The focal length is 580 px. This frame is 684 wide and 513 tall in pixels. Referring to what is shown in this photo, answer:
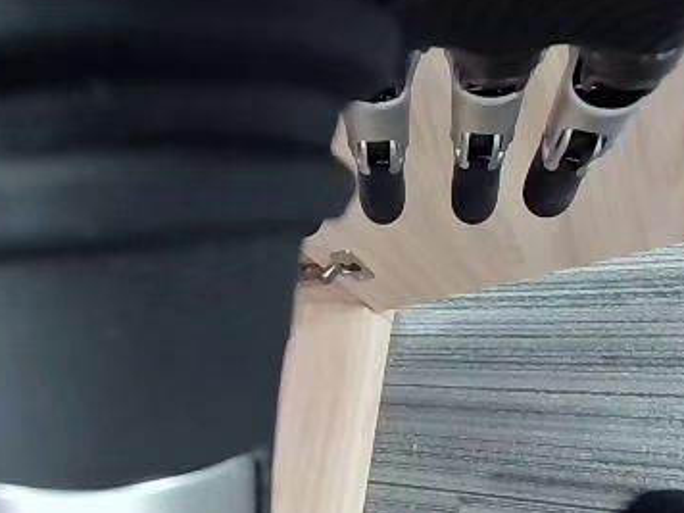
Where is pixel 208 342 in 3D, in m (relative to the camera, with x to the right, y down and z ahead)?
(-0.015, 0.010, 0.064)

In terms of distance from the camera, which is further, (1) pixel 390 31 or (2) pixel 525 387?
(2) pixel 525 387

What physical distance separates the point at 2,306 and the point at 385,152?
0.122 metres

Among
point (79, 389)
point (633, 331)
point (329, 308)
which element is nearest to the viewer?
point (79, 389)

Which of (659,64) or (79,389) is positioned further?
(659,64)

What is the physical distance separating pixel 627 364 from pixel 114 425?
60.5 centimetres

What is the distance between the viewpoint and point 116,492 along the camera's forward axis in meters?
0.067

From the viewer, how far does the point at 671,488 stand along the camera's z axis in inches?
19.59

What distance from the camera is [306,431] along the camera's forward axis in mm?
652

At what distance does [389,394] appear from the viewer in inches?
26.85

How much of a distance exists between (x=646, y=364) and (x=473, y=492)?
226mm

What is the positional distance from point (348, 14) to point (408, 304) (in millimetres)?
639

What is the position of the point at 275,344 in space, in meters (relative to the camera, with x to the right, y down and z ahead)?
(-0.008, 0.011, 0.072)

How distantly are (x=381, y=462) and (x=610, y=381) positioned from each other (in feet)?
0.890

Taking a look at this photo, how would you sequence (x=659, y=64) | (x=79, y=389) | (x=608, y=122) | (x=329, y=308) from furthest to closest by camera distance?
1. (x=329, y=308)
2. (x=608, y=122)
3. (x=659, y=64)
4. (x=79, y=389)

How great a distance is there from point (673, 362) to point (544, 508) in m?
0.198

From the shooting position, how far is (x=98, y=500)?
67 mm

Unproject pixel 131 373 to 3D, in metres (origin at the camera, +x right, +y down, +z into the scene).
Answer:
(-0.022, 0.013, 0.062)

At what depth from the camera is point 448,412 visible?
0.637m

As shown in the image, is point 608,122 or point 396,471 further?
point 396,471

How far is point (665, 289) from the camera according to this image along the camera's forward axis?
584 mm

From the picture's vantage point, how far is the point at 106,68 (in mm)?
54

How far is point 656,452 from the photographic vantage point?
0.518 m
